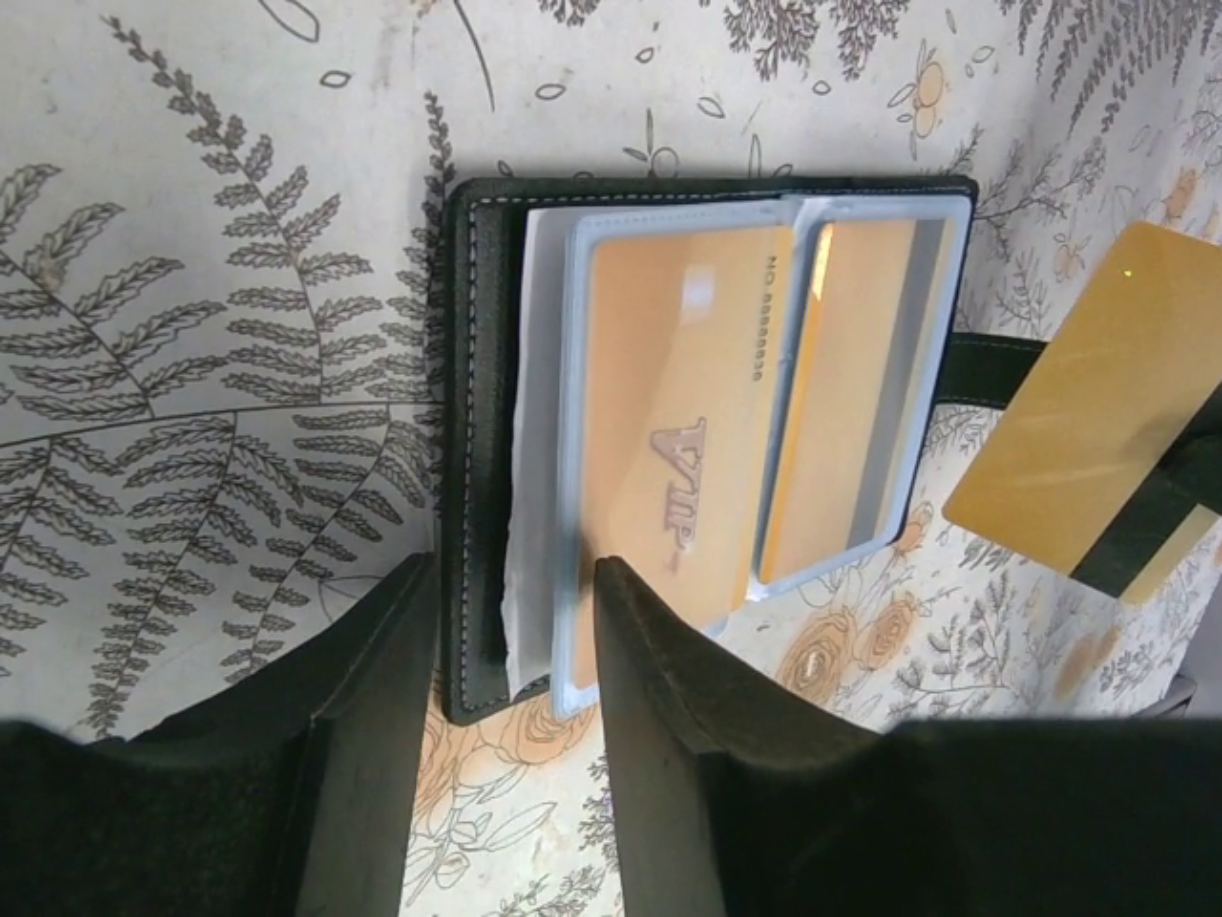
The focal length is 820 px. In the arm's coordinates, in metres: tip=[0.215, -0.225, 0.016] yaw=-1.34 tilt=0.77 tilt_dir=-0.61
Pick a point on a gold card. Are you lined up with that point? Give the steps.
Gold card: pixel (1184, 354)
Spot straight below the gripper: (517, 570)
Offset right in the image: about 0.150 m
Offset up in the image: about 0.028 m
Image right, in the arm's axes = (cos(yaw), sin(yaw)) = (cos(-1.34), sin(-1.34)) = (0.229, -0.973)
Image up, in the arm's axes = (-sin(yaw), cos(yaw)) = (0.973, 0.229)
Move = offset right * image right + offset up * image up = 0.150 * (0.229, -0.973) + 0.028 * (0.973, 0.229) = (0.062, -0.140) m
Target = tip + move = (0.215, -0.225) + (0.062, -0.140) = (0.277, -0.365) m
Length of the move = sqrt(0.062^2 + (-0.140)^2) = 0.153 m
Lined up (within 0.02 m)? 0.153 >= 0.02, so no
